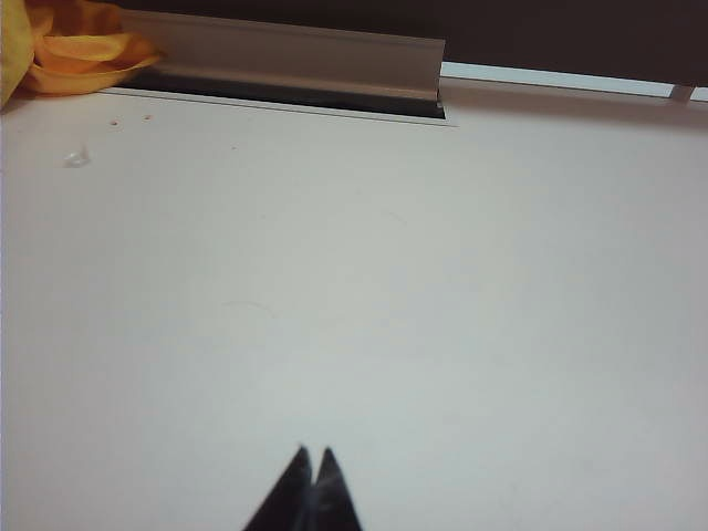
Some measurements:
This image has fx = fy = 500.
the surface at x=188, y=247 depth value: 0.327 m
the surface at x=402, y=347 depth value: 0.273 m
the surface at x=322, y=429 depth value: 0.230 m
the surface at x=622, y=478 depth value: 0.223 m
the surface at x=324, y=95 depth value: 0.560 m
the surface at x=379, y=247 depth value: 0.344 m
